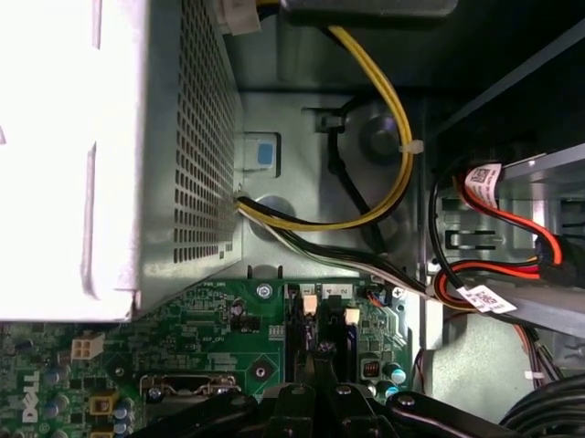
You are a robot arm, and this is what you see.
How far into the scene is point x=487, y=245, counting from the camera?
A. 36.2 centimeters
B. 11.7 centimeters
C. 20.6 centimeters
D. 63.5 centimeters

C

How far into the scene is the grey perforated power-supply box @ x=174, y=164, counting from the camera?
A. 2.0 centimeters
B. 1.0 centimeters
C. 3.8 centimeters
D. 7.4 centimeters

D

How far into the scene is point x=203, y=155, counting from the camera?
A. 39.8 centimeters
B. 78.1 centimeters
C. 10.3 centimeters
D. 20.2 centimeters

C

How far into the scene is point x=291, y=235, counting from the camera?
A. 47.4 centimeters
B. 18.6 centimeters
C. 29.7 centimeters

B

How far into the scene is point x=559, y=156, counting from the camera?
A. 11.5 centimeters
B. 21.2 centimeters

A

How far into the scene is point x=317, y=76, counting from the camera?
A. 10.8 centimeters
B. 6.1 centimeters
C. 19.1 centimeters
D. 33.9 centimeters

C

